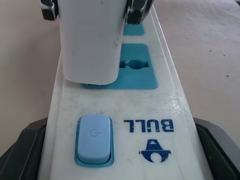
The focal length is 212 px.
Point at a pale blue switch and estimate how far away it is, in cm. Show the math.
Location: (93, 140)
Edges: (78, 139), (110, 139)
Size in pixels = 110 - 78 = 32 px
True size ~ 1.1 cm
Distance from the camera = focal length * true size / size in pixels = 212 * 1.1 / 32 = 7.3 cm
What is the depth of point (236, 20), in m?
0.194
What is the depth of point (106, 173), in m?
0.070
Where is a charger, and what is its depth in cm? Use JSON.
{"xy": [90, 32], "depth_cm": 7.5}
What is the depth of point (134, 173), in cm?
7.0
